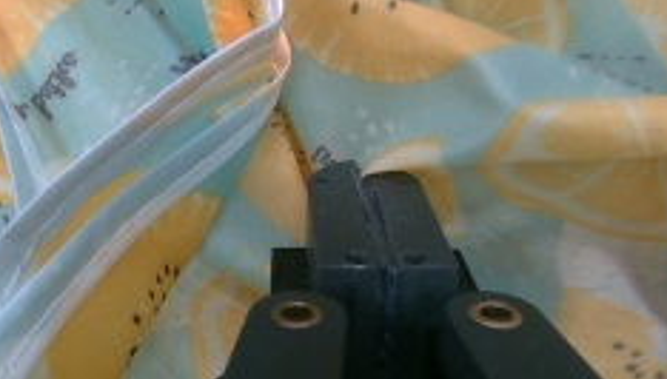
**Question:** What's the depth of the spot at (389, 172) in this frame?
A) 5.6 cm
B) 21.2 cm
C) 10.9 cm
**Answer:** C)

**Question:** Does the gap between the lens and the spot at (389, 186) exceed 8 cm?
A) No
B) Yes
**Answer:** B)

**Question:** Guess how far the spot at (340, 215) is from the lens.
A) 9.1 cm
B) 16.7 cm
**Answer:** A)

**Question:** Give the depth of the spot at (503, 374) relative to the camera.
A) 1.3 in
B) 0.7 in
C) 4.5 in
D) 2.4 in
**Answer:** D)

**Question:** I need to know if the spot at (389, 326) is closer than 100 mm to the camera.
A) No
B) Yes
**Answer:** B)

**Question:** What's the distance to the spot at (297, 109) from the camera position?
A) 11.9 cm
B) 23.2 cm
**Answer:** A)

